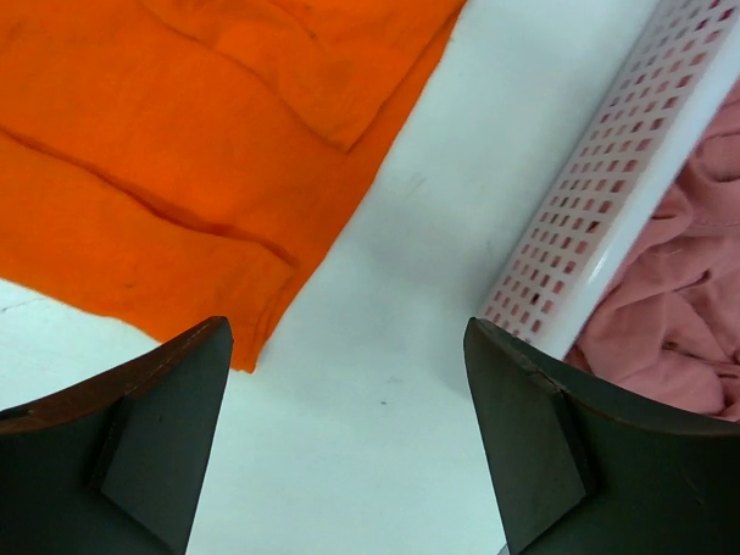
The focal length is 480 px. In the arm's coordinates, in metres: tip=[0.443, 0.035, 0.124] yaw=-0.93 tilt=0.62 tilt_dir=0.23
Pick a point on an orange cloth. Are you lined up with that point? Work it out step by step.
Orange cloth: pixel (177, 133)
Spot straight below the gripper: (288, 237)
Error right in the picture ≈ -0.052 m
Error up in the picture ≈ 0.056 m
Picture right, in the arm's axes = (cos(yaw), sin(yaw)) = (cos(-0.93), sin(-0.93)) = (0.598, -0.802)
Picture up, in the arm's axes = (-sin(yaw), cos(yaw)) = (0.802, 0.598)
Move = error right × picture right + error up × picture up = -0.052 × (0.598, -0.802) + 0.056 × (0.802, 0.598) = (0.014, 0.075) m
Target = tip + move = (0.443, 0.035) + (0.014, 0.075) = (0.457, 0.110) m
Length of the move = √(0.014² + 0.075²) = 0.076 m
Lined up (within 0.02 m)? 0.076 ≥ 0.02, so no
